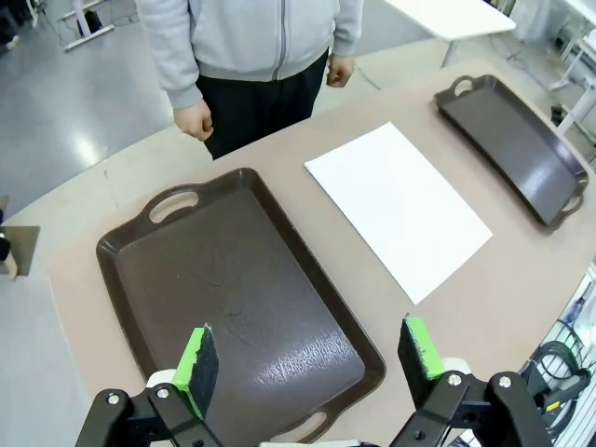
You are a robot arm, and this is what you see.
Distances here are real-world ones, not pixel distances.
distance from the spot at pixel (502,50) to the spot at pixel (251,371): 355.2 cm
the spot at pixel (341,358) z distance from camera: 43.0 cm
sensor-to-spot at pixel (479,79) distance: 71.4 cm
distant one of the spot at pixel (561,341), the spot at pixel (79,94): the spot at pixel (79,94)
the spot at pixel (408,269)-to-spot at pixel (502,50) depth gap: 206.0 cm
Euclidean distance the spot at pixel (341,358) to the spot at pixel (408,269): 17.4 cm
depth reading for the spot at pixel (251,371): 41.5 cm
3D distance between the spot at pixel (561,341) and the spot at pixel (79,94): 278.5 cm
